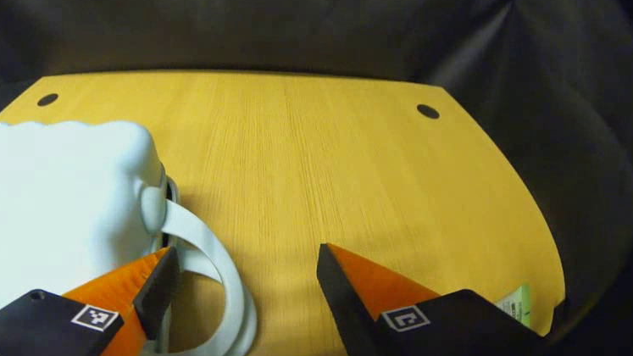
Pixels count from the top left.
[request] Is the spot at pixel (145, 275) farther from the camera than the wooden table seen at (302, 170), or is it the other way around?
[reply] The wooden table seen at (302, 170)
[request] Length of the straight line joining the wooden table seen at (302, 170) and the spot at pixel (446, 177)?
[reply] Approximately 9.4in
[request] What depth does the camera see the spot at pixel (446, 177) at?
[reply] Approximately 16.1in
